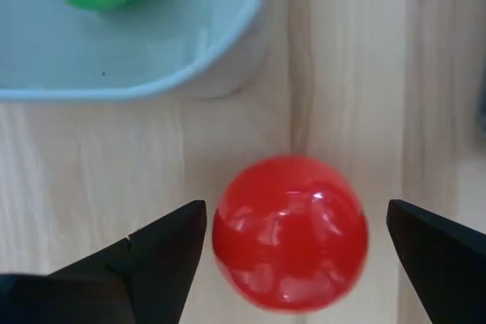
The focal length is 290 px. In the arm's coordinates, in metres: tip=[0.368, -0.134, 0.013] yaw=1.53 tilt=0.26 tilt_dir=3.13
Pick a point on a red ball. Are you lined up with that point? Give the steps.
Red ball: pixel (291, 232)
Where the gripper would land: (300, 215)
Offset right in the image ≈ -0.004 m
Offset up in the image ≈ 0.001 m
Image right, in the arm's axes = (cos(yaw), sin(yaw)) = (cos(1.53), sin(1.53)) = (0.041, 0.999)
Image up, in the arm's axes = (-sin(yaw), cos(yaw)) = (-0.999, 0.041)
Move = offset right * image right + offset up * image up = -0.004 * (0.041, 0.999) + 0.001 * (-0.999, 0.041) = (-0.001, -0.004) m
Goal = tip + move = (0.368, -0.134) + (-0.001, -0.004) = (0.367, -0.138) m
Length of the move = sqrt((-0.001)^2 + (-0.004)^2) = 0.004 m
Lined up (within 0.02 m)? 0.004 < 0.02, so yes
